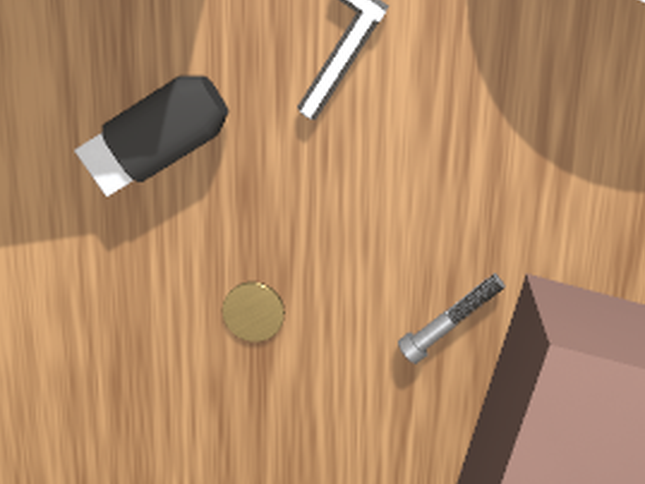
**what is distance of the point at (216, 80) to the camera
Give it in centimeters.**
27.1 centimetres

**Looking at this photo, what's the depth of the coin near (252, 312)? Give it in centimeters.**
28.7 centimetres

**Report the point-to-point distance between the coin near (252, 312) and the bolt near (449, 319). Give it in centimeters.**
6.1 centimetres

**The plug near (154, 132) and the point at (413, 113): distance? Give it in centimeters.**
7.3 centimetres

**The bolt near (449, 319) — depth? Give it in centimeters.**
27.5 centimetres

